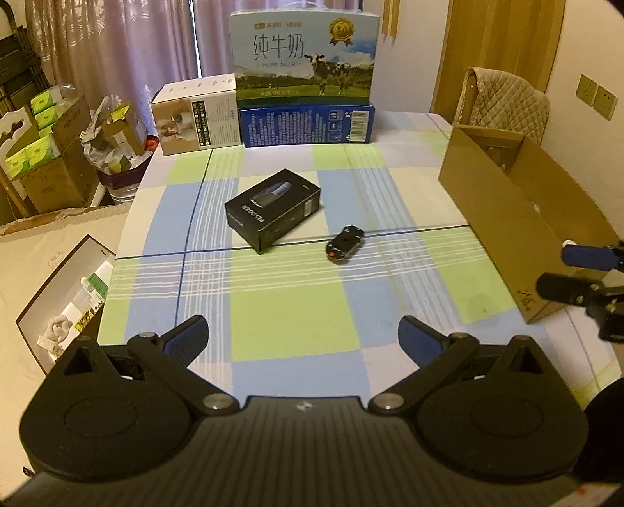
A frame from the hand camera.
The vertical direction in the picture that takes the black box located at column 267, row 210 to the cardboard box located at column 195, row 113 is up.
Left/right direction to push the cardboard box located at column 195, row 113 to the toy car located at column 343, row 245: right.
the on-screen vertical direction for getting the toy car to the cardboard box located at column 195, row 113 is up
